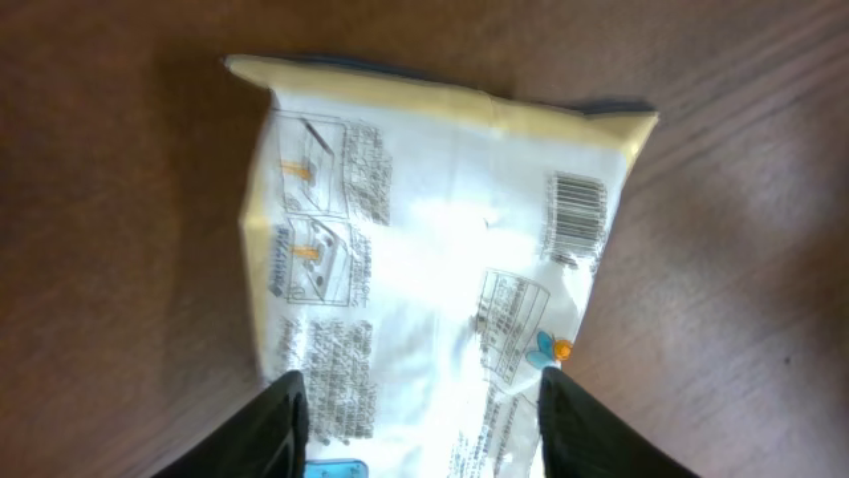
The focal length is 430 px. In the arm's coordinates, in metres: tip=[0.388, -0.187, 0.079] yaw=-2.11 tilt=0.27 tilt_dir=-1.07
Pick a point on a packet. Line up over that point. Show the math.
Packet: at (425, 239)
Where the gripper would land: (406, 325)
Error right in the picture ≈ 0.007 m
Error up in the picture ≈ 0.026 m
Picture right, in the arm's axes = (cos(yaw), sin(yaw)) = (cos(-2.11), sin(-2.11)) = (-0.513, -0.858)
Picture up, in the arm's axes = (-sin(yaw), cos(yaw)) = (0.858, -0.513)
Move = error right × picture right + error up × picture up = 0.007 × (-0.513, -0.858) + 0.026 × (0.858, -0.513) = (0.019, -0.019) m
Target = tip + move = (0.388, -0.187) + (0.019, -0.019) = (0.407, -0.206) m
Length of the move = √(0.019² + (-0.019)²) = 0.027 m
Lined up to begin with (within 0.02 m)? 0.027 ≥ 0.02, so no
